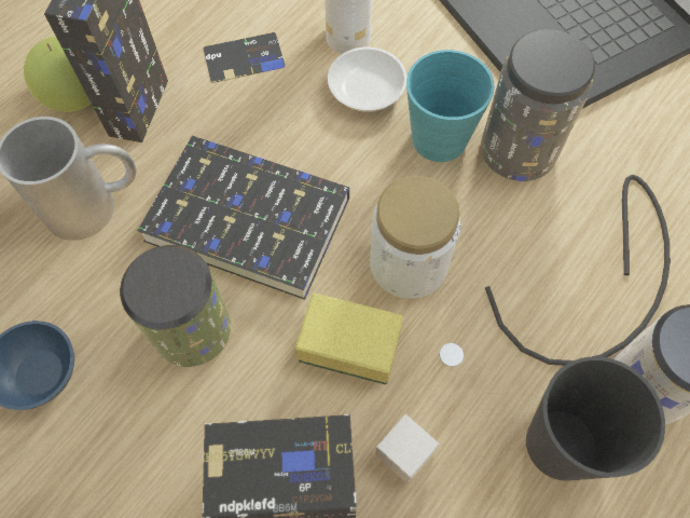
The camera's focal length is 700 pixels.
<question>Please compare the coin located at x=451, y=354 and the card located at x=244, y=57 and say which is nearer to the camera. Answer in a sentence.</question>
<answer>Between the coin located at x=451, y=354 and the card located at x=244, y=57, the one that comes first in depth is the coin.</answer>
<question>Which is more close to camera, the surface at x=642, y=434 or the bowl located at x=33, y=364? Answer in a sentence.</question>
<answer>Depth-wise, of the surface at x=642, y=434 and the bowl located at x=33, y=364, the nearer is the surface at x=642, y=434.</answer>
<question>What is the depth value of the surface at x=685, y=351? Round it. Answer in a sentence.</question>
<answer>The z-distance from the camera to the surface at x=685, y=351 is 0.54 m.</answer>
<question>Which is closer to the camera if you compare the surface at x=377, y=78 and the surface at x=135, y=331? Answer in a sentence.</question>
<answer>Measured from the camera, the closer of the surface at x=377, y=78 and the surface at x=135, y=331 is the surface at x=135, y=331.</answer>
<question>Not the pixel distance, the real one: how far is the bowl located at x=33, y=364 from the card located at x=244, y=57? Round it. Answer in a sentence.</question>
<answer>Taking depth into account, the bowl located at x=33, y=364 and the card located at x=244, y=57 are 0.40 m apart.</answer>
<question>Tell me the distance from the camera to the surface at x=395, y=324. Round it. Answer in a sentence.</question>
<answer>Along the camera's viewing axis, the surface at x=395, y=324 is 0.62 m out.</answer>
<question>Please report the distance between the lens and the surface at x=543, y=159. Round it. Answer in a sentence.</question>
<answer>From the viewpoint of this photo, the surface at x=543, y=159 is 0.69 m away.</answer>
